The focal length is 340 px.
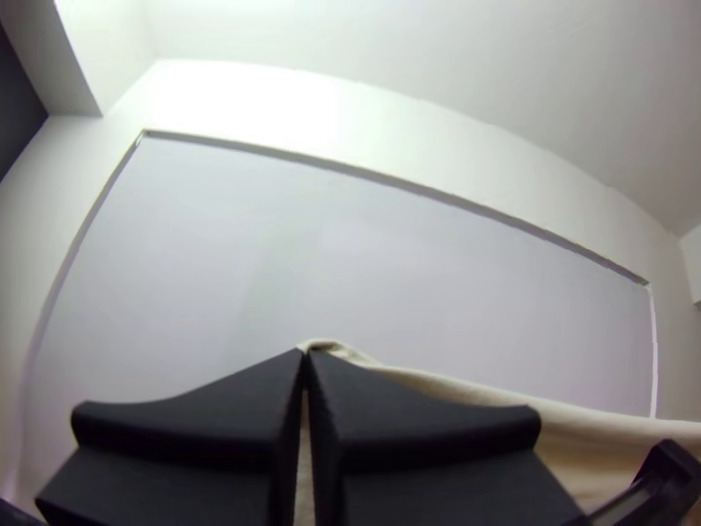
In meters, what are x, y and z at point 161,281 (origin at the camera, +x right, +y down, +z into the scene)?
(-0.426, 0.042, 0.674)

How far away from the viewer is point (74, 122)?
825 mm

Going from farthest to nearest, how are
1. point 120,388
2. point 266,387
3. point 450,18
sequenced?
point 450,18
point 120,388
point 266,387

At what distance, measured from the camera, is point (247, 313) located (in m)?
0.69

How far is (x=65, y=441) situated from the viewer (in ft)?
1.56

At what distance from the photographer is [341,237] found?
0.79 metres

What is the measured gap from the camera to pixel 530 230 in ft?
2.96

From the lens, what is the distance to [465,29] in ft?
2.61

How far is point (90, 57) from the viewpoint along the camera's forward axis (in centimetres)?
68.2

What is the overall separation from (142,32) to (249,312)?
45.55 inches

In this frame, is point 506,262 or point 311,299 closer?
point 311,299

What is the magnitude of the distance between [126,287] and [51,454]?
478 millimetres

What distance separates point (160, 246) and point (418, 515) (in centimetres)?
81.8

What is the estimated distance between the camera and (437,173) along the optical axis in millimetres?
912

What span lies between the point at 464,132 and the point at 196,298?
947 millimetres

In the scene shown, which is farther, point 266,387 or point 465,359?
point 465,359

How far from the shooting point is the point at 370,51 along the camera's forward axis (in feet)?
3.08

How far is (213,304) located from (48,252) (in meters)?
0.53

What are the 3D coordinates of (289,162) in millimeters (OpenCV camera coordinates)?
(-157, -269, 856)

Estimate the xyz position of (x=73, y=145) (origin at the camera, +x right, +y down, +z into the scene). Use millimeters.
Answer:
(-902, -407, 784)

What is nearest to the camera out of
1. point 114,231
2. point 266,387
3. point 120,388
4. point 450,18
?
point 266,387

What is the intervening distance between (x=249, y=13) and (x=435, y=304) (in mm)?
1063

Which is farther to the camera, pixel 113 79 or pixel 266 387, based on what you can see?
pixel 113 79
